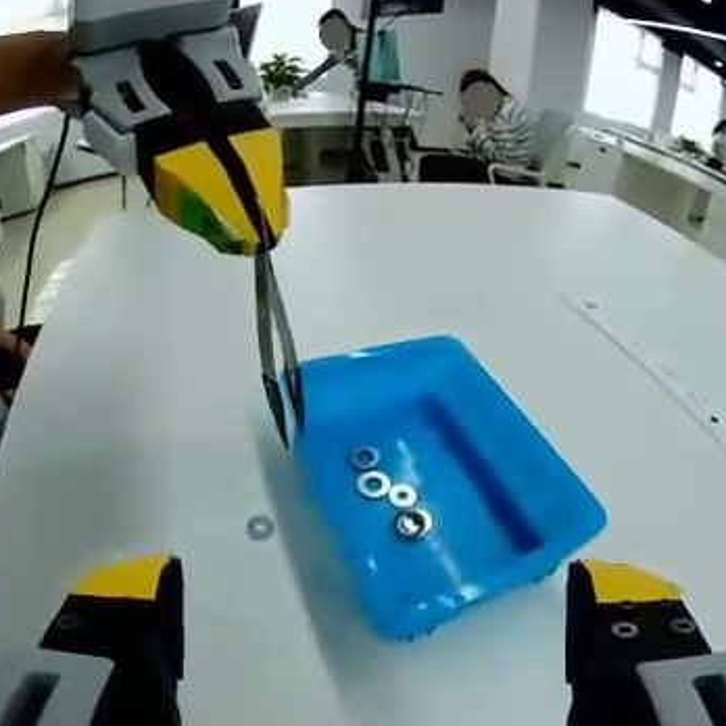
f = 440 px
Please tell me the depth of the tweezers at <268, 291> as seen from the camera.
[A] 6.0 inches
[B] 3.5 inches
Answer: [A] 6.0 inches
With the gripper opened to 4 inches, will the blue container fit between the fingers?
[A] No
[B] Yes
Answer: [A] No
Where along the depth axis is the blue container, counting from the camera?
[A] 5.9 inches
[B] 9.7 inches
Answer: [B] 9.7 inches
